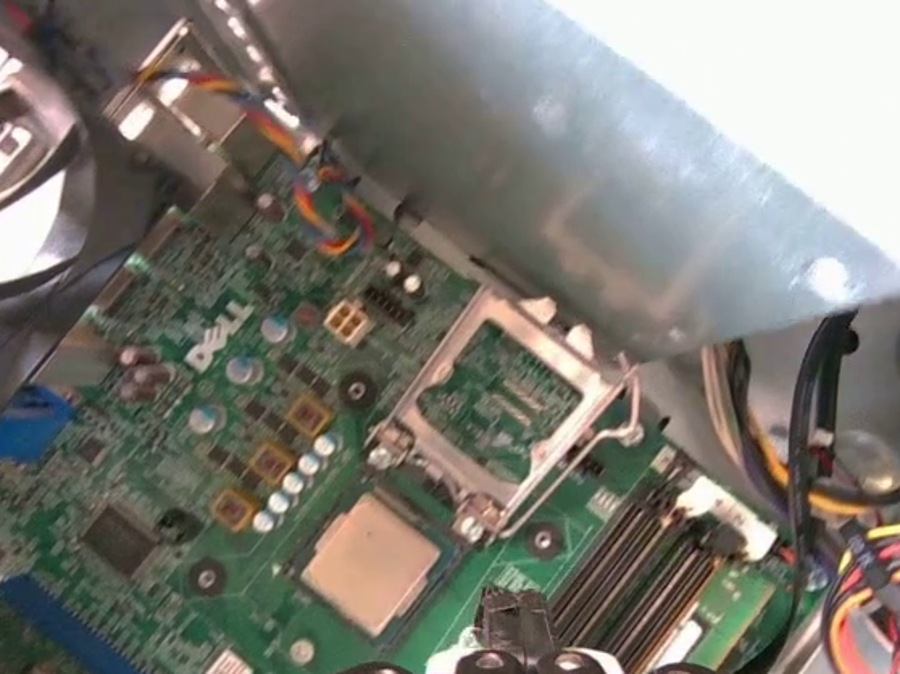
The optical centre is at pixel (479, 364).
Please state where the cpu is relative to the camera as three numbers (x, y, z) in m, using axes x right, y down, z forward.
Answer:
[-0.034, 0.060, 0.193]
